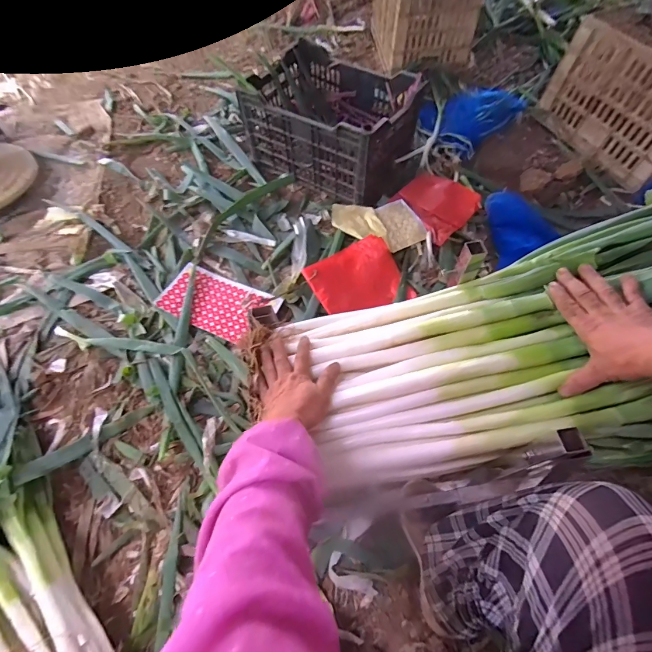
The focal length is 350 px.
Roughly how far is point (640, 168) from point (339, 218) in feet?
3.14

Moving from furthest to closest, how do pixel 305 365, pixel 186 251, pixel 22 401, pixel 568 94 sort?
pixel 568 94, pixel 186 251, pixel 22 401, pixel 305 365

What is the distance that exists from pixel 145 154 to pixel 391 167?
2.803ft

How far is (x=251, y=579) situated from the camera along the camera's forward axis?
22.2 cm

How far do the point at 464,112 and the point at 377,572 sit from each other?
56.68 inches

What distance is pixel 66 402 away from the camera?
84.3 centimetres

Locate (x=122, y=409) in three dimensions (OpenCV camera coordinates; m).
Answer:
(-0.482, 0.197, 0.833)

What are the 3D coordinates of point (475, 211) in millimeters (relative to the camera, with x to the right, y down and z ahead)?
(448, -345, 1057)

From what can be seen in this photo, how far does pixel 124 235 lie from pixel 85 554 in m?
0.85

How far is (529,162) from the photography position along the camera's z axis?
1.20 m

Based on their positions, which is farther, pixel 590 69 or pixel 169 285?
pixel 590 69

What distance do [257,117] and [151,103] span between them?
67.2 centimetres

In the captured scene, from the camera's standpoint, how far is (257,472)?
0.32m

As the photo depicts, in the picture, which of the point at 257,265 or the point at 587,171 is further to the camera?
the point at 587,171

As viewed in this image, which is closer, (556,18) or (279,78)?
(279,78)

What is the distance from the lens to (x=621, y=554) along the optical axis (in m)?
0.30

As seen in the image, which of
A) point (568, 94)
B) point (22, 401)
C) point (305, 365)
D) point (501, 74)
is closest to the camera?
point (305, 365)

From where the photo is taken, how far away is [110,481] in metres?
0.75

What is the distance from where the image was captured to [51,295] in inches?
37.40

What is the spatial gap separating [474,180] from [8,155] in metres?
1.54

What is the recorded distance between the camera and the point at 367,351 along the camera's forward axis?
1.737 ft

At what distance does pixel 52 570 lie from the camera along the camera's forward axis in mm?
654

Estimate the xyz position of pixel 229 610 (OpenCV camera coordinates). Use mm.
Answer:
(-55, 162, 201)
